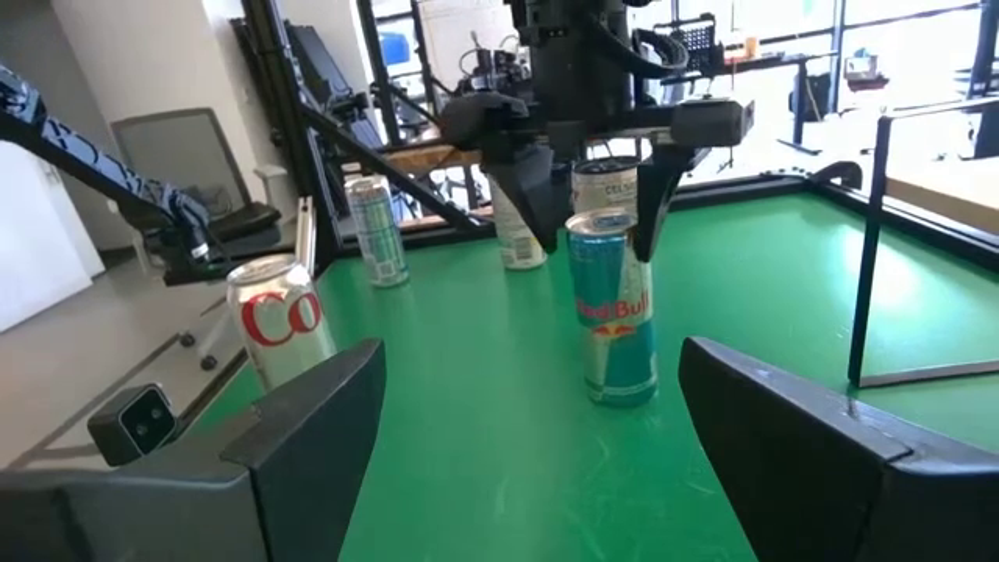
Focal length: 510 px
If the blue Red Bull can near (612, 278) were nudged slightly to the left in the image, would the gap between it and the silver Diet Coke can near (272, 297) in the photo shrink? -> Yes.
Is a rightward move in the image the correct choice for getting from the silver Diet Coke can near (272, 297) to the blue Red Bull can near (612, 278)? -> Yes.
